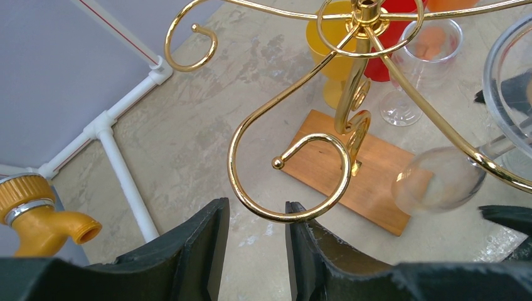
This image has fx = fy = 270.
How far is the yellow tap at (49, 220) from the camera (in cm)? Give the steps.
Real size ≈ 6.6 cm
Endpoints: (30, 173), (60, 248)
Size in pixels = √((60 − 30)² + (248 − 173)²) = 81 px
Distance from the camera = focal length × real size ÷ size in pixels = 270 × 6.6 ÷ 81 = 22.0 cm
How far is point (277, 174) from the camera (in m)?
0.47
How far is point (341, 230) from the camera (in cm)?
42.2
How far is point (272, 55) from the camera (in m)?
0.55
